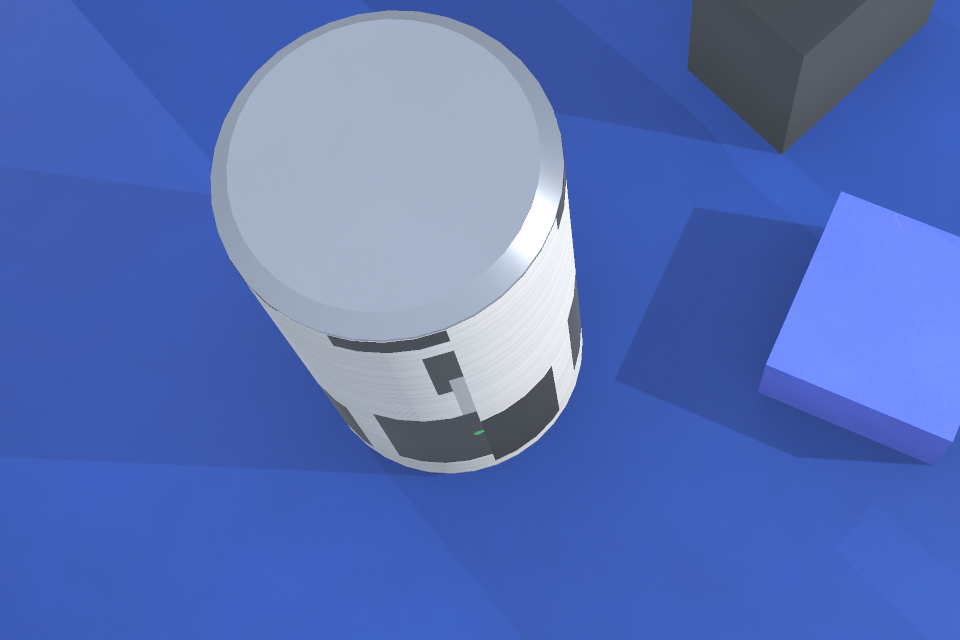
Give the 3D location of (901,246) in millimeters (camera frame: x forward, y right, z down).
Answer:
(373, 100, -18)

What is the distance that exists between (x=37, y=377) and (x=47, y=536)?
0.139ft

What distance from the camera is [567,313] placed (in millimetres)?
337

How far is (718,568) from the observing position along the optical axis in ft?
1.24

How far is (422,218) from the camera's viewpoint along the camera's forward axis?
0.924 feet

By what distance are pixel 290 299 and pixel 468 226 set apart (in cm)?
3.5

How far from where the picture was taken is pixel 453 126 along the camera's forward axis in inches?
11.29

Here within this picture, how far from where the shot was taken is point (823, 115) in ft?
1.35

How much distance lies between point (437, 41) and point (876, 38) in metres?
0.15

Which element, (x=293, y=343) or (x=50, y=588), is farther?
(x=50, y=588)

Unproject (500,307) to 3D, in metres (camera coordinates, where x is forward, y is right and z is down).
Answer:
(0.285, 0.004, -0.002)

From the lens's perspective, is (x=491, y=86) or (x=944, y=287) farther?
(x=944, y=287)

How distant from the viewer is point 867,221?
376 millimetres

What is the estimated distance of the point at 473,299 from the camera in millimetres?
279

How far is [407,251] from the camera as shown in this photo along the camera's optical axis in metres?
0.28

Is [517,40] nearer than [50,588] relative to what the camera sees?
No

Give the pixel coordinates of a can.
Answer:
(409, 233)

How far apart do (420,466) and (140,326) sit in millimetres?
87
